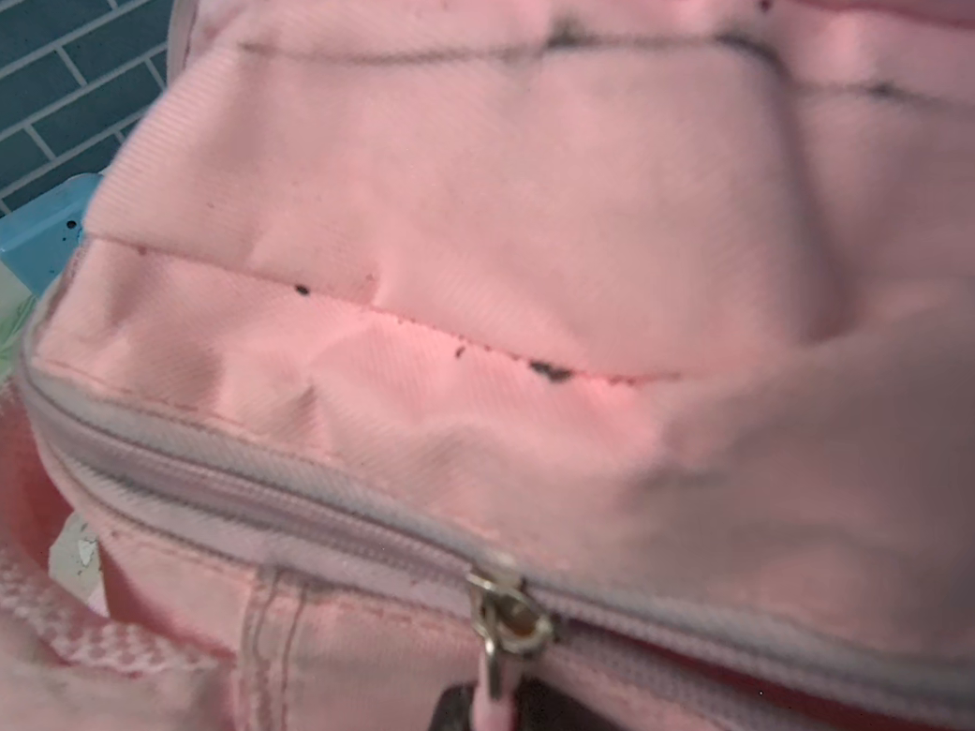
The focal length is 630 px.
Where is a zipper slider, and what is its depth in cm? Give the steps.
Pixel: (510, 620)
Edge pixels: (479, 635), (552, 622)
Apparent size = √((552 − 479)² + (635 − 622)²) = 74 px
True size ≈ 1.0 cm
Depth = focal length × true size ÷ apparent size = 630 × 1.0 ÷ 74 = 8.5 cm
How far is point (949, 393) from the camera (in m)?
0.064
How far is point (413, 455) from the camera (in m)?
0.086
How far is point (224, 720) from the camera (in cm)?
10.7
